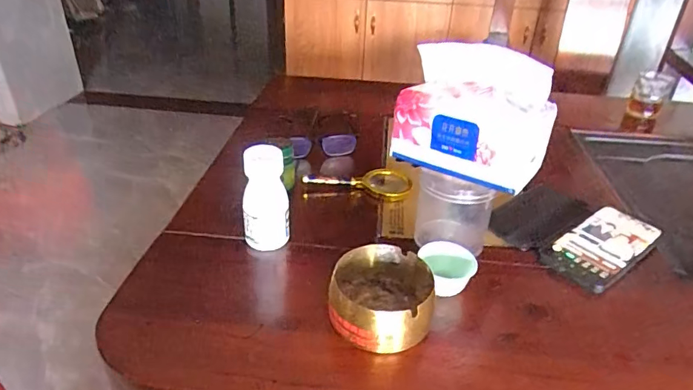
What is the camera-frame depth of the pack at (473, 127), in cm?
49.9
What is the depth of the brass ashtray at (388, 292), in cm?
45.0
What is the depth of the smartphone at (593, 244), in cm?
56.8
